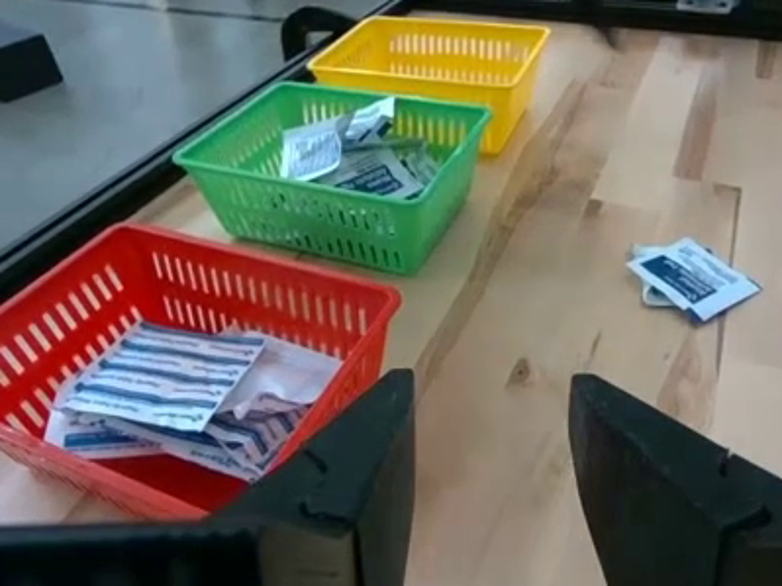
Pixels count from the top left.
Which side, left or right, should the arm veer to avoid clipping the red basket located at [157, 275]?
right
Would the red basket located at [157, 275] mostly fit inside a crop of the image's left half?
yes
